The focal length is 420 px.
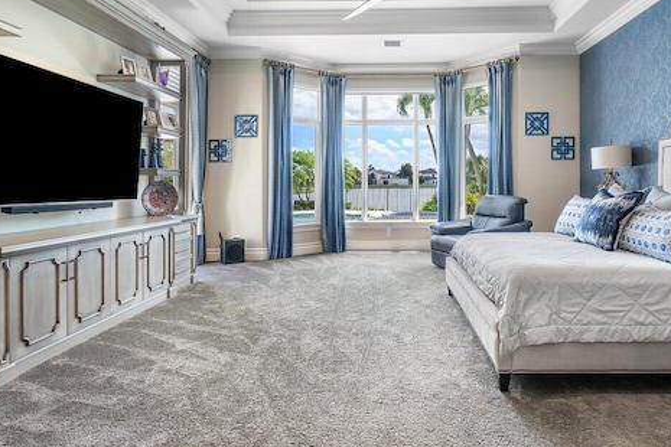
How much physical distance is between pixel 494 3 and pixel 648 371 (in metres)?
3.87

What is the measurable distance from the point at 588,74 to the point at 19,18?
5453 millimetres

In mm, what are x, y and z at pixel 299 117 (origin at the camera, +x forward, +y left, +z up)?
(6100, 497, 1538)

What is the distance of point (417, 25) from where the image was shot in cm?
453

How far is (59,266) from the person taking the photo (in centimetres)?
276

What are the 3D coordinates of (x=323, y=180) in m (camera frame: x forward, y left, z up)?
(6.13, 0.14, 0.63)

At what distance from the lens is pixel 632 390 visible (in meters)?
1.98

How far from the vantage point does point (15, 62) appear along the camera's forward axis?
2722mm

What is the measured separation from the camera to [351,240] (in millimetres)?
6351

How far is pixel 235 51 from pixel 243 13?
0.75 meters

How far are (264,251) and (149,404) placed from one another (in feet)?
12.1

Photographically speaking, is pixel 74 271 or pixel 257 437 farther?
pixel 74 271

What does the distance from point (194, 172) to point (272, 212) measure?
110cm

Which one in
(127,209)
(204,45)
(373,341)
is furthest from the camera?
(204,45)

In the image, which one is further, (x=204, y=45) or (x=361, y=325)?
(x=204, y=45)

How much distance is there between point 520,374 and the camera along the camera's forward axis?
2198 mm

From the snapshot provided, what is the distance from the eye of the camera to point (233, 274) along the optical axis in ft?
16.1

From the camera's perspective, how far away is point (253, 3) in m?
4.51

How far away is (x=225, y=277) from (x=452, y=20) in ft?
12.4

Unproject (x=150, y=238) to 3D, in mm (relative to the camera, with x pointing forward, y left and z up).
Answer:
(3722, 1497, -109)

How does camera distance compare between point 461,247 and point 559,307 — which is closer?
point 559,307

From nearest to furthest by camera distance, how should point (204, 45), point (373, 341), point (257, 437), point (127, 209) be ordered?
1. point (257, 437)
2. point (373, 341)
3. point (127, 209)
4. point (204, 45)

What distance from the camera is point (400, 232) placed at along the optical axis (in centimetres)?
629
